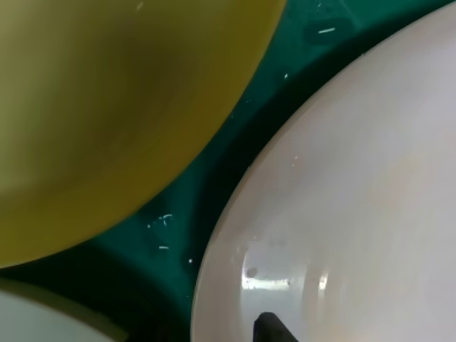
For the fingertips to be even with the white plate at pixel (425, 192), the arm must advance 3.4 centimeters.
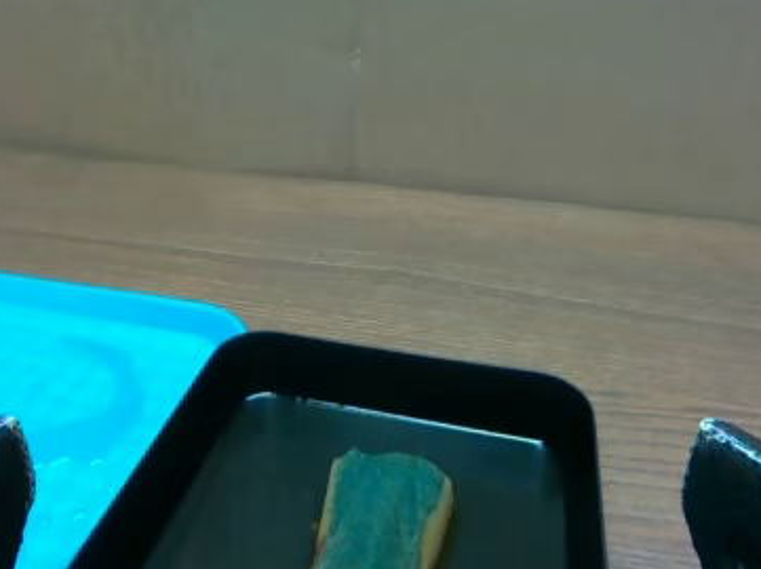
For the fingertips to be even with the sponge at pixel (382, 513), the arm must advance 12.4 centimeters.
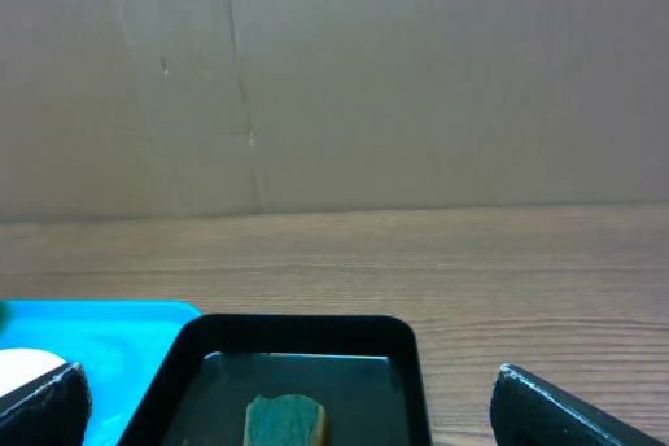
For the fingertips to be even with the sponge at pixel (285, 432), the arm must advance 11.5 centimeters.
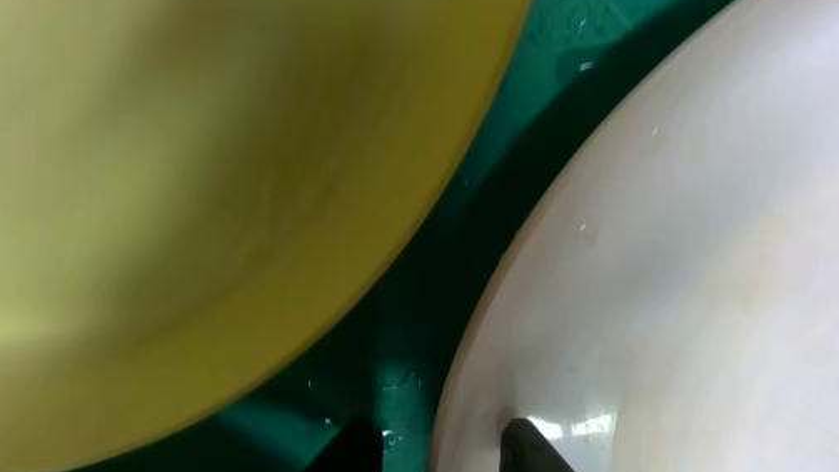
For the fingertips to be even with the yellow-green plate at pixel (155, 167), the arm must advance 1.2 centimeters.
